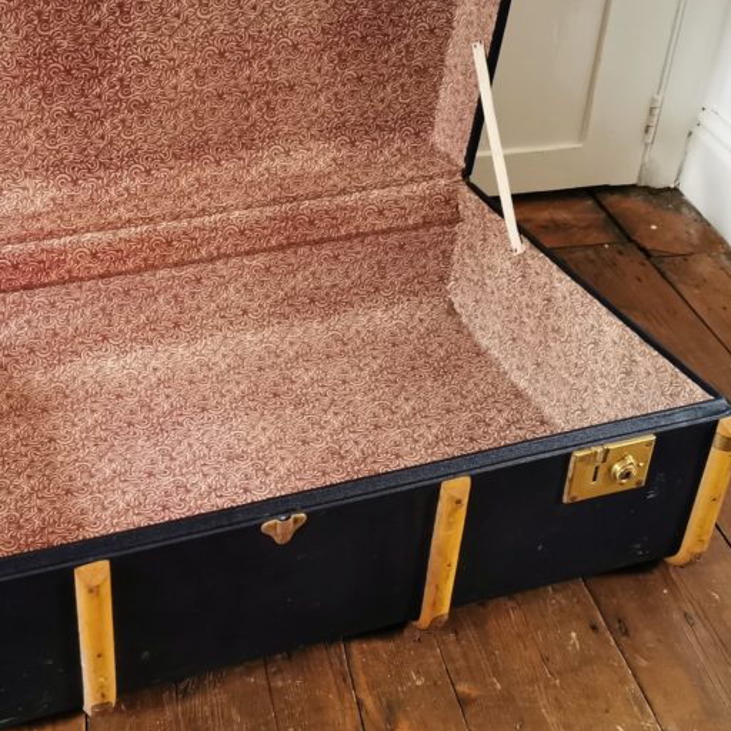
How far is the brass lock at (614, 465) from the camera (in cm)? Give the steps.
Endpoints: (562, 501), (653, 436)
Physical span ~ 10.1 cm
Span in pixels = sqrt((653 - 562)**2 + (501 - 436)**2) = 112 px
Focal length ~ 1140 px
Depth = focal length * physical span / span in pixels = 1140 * 10.1 / 112 = 102.8 cm
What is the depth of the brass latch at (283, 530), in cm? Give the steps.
Endpoints: (260, 532), (307, 518)
Physical span ~ 4.0 cm
Span in pixels = sqrt((307 - 260)**2 + (532 - 518)**2) = 49 px
Depth = focal length * physical span / span in pixels = 1140 * 4.0 / 49 = 93.1 cm
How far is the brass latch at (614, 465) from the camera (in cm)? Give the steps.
Endpoints: (562, 501), (654, 436)
Physical span ~ 10.1 cm
Span in pixels = sqrt((654 - 562)**2 + (501 - 436)**2) = 113 px
Depth = focal length * physical span / span in pixels = 1140 * 10.1 / 113 = 101.9 cm
